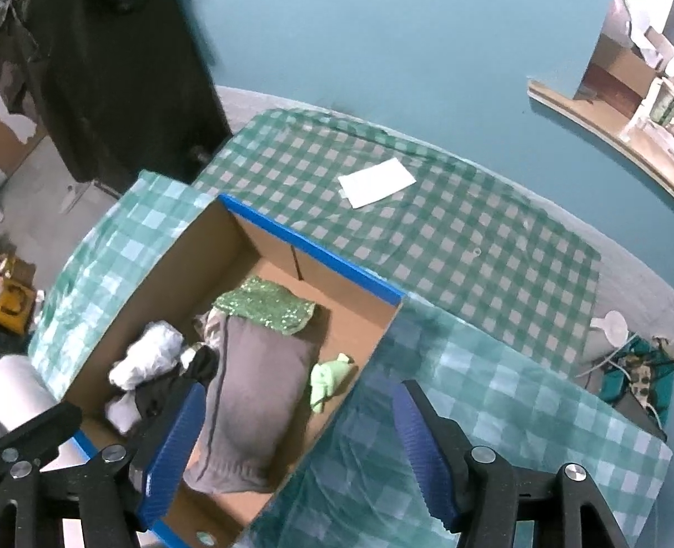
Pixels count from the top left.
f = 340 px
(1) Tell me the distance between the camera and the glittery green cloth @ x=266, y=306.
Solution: It's about 362 millimeters away.
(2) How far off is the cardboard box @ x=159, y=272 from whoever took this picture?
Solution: Roughly 319 millimeters.
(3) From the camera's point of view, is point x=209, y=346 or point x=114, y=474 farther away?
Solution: It would be point x=209, y=346.
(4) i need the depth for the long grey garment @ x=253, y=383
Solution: It's roughly 314 millimeters from the lens.
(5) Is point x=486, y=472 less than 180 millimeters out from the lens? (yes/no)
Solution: yes
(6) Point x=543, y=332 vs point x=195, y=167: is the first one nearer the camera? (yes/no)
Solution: yes
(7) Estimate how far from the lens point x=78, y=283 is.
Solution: Approximately 420 millimeters.
